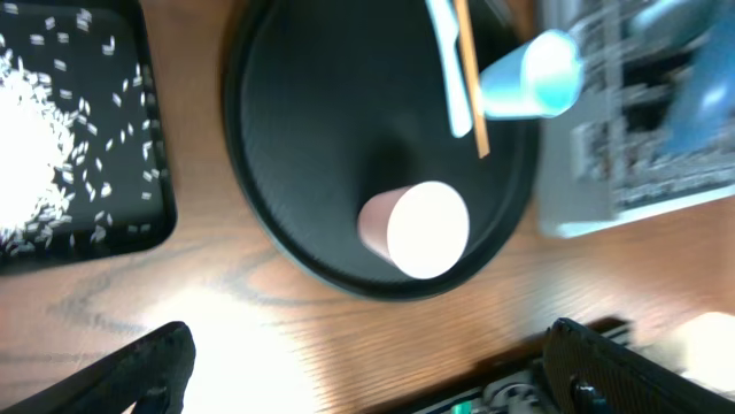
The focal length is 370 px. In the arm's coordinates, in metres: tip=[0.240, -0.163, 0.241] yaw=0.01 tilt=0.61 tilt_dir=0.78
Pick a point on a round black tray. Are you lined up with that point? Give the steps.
Round black tray: at (338, 120)
Where the gripper would land if lowered vertically: (237, 234)
Error right in the image ≈ 0.091 m
Error up in the image ≈ 0.105 m
Image right, in the arm's axes = (cos(yaw), sin(yaw)) = (cos(0.01), sin(0.01)) = (1.000, 0.010)
Image up, in the arm's axes = (-sin(yaw), cos(yaw)) = (-0.010, 1.000)
Move = error right × image right + error up × image up = 0.091 × (1.000, 0.010) + 0.105 × (-0.010, 1.000) = (0.090, 0.106) m
New position = tip + move = (0.240, -0.163) + (0.090, 0.106) = (0.330, -0.057) m
Length of the move = √(0.090² + 0.106²) = 0.139 m
Lined up (within 0.02 m)? 0.139 ≥ 0.02, so no
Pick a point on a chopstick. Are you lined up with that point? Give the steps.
Chopstick: at (478, 137)
Where the gripper would land if lowered vertically: (237, 234)
Error right in the image ≈ 0.260 m
Error up in the image ≈ 0.100 m
Image right, in the arm's axes = (cos(yaw), sin(yaw)) = (cos(0.01), sin(0.01)) = (1.000, 0.010)
Image up, in the arm's axes = (-sin(yaw), cos(yaw)) = (-0.010, 1.000)
Move = error right × image right + error up × image up = 0.260 × (1.000, 0.010) + 0.100 × (-0.010, 1.000) = (0.259, 0.103) m
New position = tip + move = (0.240, -0.163) + (0.259, 0.103) = (0.499, -0.060) m
Length of the move = √(0.259² + 0.103²) = 0.279 m
Lined up (within 0.02 m)? 0.279 ≥ 0.02, so no
